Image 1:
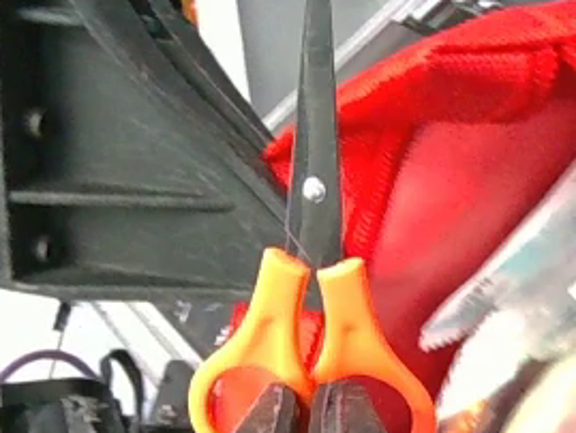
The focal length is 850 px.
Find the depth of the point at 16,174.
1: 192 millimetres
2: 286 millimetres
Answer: 1
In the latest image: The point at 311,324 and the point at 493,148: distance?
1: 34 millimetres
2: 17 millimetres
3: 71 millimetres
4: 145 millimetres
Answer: 3
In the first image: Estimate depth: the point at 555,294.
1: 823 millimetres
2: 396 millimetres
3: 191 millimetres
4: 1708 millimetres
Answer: 3
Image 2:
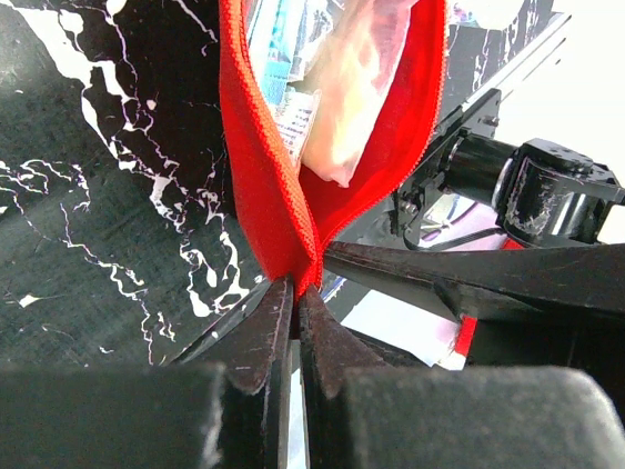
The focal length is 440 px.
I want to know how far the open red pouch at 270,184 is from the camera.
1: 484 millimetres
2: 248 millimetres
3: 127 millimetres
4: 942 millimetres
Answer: 3
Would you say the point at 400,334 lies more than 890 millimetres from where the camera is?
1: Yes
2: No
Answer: 2
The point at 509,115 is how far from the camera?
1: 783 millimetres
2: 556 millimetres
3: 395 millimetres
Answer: 2
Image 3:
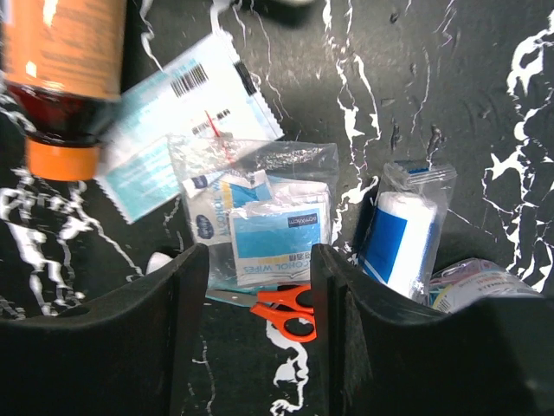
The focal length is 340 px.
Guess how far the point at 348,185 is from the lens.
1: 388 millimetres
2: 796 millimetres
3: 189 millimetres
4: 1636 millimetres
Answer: 3
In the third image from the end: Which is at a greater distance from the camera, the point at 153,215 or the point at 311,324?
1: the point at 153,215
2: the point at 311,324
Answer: 1
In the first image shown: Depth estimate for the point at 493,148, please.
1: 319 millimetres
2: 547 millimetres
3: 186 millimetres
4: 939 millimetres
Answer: 3
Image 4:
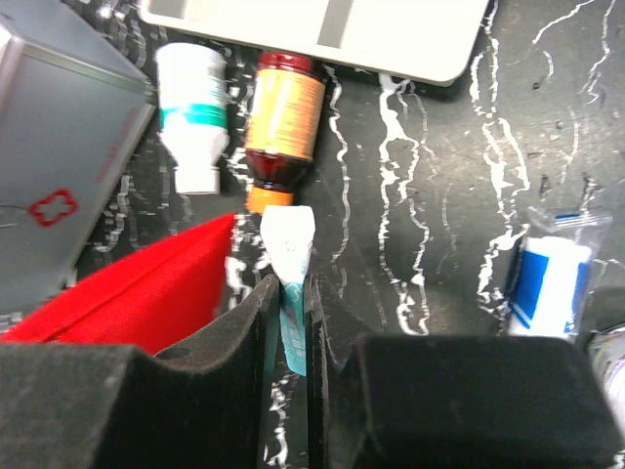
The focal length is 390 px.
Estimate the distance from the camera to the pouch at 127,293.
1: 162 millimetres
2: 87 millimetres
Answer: 1
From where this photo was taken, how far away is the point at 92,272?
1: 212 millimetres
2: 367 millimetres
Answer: 2
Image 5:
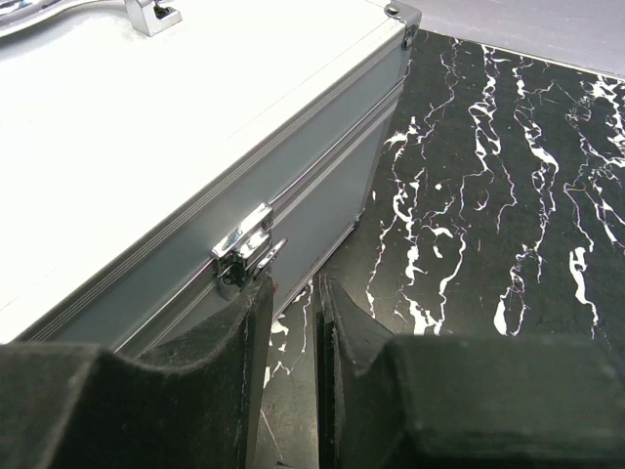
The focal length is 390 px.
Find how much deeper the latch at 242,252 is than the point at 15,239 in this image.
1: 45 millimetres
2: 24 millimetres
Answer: 1
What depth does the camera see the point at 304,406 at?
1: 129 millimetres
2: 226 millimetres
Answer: 2
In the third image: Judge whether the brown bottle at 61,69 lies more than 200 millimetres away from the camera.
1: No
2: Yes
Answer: 1
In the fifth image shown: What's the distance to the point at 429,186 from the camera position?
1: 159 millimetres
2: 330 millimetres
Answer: 2
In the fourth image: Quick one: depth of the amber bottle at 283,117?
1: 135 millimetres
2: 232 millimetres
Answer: 2
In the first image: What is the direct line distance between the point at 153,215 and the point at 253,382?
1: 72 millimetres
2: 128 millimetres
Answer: 1
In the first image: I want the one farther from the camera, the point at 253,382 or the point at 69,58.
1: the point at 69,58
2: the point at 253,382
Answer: 1
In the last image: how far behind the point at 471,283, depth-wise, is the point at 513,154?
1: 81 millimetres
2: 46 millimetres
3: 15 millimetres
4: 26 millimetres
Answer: 1
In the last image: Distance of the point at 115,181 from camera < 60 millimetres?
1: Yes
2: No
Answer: 2
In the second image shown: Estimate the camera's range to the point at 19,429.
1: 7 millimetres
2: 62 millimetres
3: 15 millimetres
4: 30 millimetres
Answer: 4
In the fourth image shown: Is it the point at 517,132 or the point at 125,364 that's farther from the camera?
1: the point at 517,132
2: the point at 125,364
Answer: 1
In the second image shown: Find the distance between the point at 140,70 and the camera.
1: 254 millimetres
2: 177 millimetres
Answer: 2
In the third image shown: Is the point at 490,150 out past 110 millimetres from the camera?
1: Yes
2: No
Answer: 1
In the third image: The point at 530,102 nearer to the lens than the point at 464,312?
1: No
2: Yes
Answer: 1
